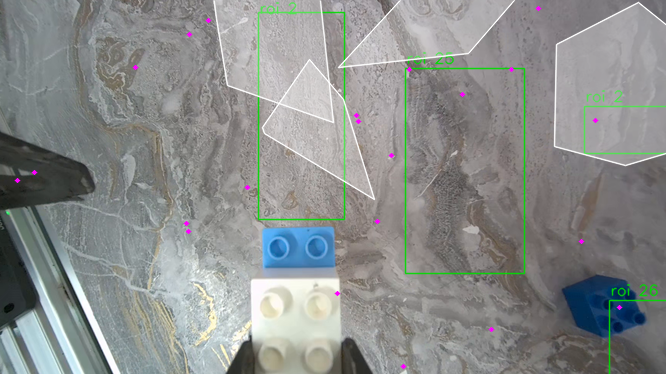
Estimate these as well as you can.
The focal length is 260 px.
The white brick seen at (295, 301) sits 0.021 m from the gripper's fingertips.
